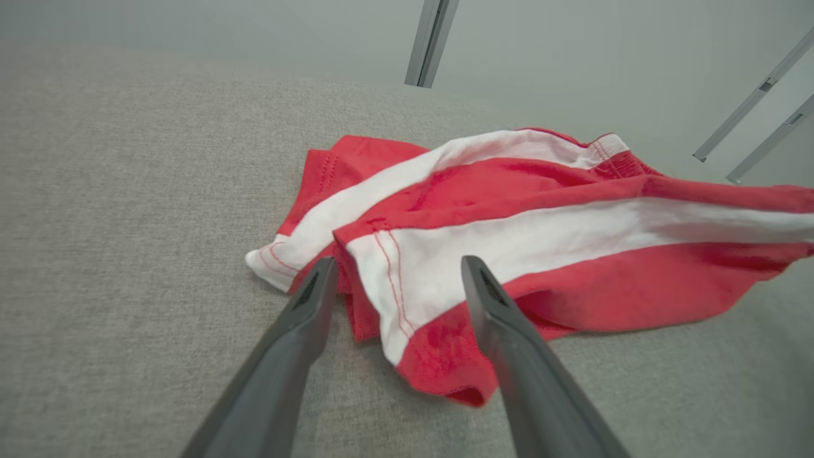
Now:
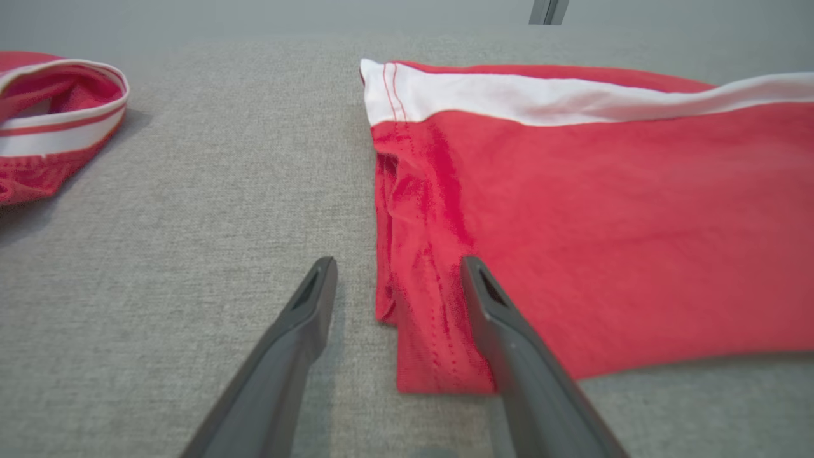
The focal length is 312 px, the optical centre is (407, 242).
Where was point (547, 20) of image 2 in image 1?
[421, 79]
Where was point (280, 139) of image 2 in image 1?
[104, 150]
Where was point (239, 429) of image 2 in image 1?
on the gripper
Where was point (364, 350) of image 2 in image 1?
[142, 343]
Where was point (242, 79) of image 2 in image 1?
[80, 88]
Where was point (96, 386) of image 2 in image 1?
out of view
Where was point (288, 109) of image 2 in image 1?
[122, 122]
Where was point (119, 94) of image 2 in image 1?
out of view
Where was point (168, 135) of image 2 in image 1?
out of view
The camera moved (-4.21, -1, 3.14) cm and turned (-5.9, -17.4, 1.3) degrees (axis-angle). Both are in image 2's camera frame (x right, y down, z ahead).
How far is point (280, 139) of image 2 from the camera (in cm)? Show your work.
Match in image 1: (104, 150)
Lens distortion: too large to triangulate
Depth by eye ≈ 16.2 cm
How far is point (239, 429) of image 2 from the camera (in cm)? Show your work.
Match in image 1: it moves with the camera, so can't triangulate
Depth by eye ≈ 5.6 cm
